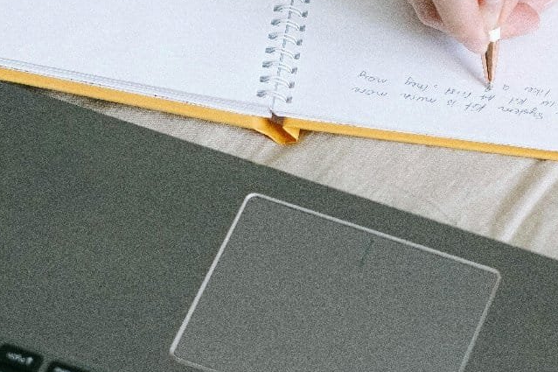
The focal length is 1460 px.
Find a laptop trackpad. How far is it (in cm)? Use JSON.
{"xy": [338, 318], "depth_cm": 57.1}
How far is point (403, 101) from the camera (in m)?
0.62
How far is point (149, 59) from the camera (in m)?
0.62
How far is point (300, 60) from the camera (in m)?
0.63
